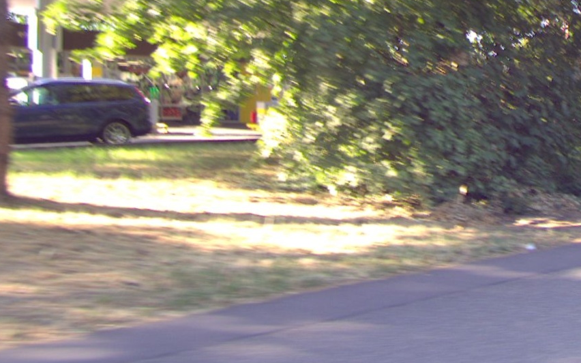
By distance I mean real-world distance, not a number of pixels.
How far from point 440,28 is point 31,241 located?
5523mm

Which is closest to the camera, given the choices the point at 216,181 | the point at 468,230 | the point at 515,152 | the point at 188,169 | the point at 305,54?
the point at 468,230

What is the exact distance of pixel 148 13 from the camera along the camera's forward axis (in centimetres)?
1137

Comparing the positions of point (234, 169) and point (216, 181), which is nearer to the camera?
point (216, 181)

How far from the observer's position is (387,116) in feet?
29.7

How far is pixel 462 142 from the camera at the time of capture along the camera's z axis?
30.1 feet

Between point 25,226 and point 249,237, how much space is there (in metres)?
2.32

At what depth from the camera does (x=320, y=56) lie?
8038 millimetres

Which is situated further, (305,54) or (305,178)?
(305,178)

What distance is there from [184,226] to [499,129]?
14.9 ft

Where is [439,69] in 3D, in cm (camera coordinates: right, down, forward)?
(208, -151, 925)

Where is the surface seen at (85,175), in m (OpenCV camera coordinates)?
(-2.95, -0.11, 10.68)

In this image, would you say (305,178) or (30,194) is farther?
(305,178)

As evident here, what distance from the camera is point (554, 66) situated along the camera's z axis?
34.7 feet

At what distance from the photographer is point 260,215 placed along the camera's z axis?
8320 millimetres

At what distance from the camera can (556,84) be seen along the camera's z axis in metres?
10.1

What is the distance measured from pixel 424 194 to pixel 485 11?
8.91ft

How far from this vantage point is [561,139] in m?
10.7

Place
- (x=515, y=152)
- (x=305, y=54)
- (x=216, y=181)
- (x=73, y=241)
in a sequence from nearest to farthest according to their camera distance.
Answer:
(x=73, y=241) → (x=305, y=54) → (x=515, y=152) → (x=216, y=181)

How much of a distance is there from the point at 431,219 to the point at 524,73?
2.94m

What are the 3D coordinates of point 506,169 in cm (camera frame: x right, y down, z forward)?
(334, -16, 1015)

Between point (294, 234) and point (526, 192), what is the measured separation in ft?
12.0

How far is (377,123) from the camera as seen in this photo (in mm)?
8876
